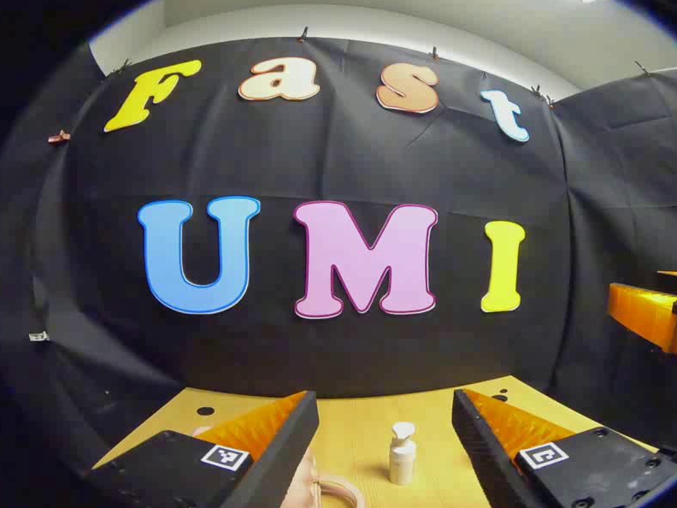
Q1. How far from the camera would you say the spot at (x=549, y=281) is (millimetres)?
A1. Roughly 715mm.

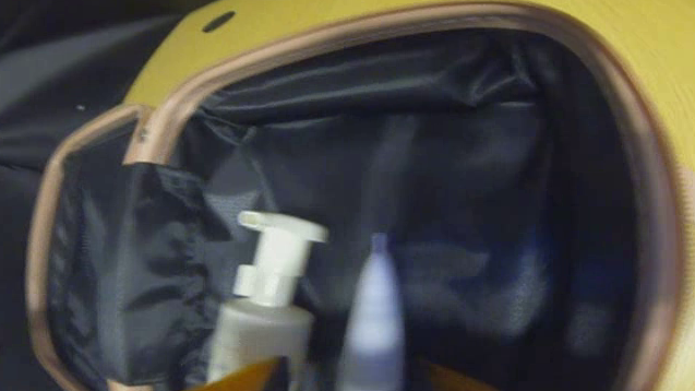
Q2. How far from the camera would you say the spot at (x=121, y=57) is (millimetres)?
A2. Roughly 421mm.

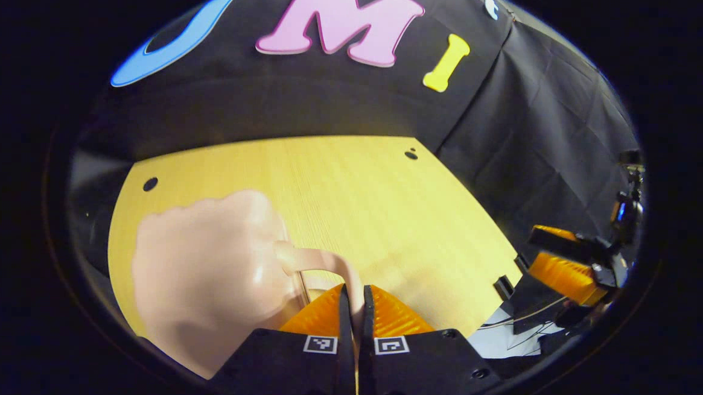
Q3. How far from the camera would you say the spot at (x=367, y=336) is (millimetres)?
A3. Roughly 62mm.

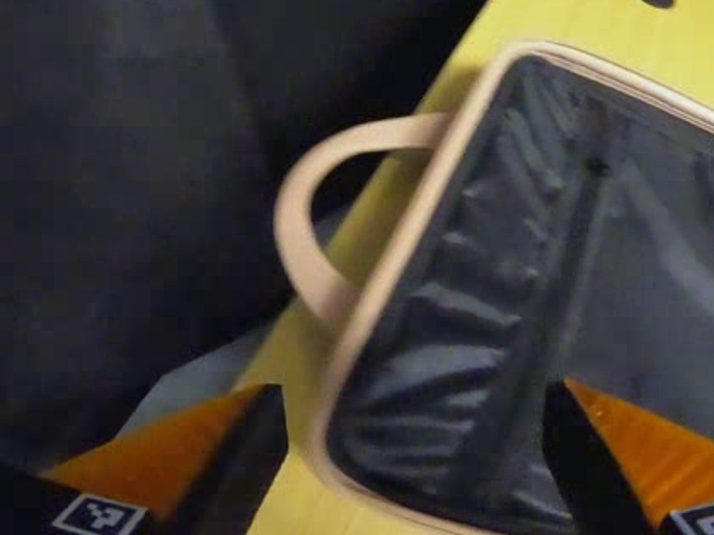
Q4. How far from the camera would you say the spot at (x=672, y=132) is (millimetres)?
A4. Roughly 313mm.

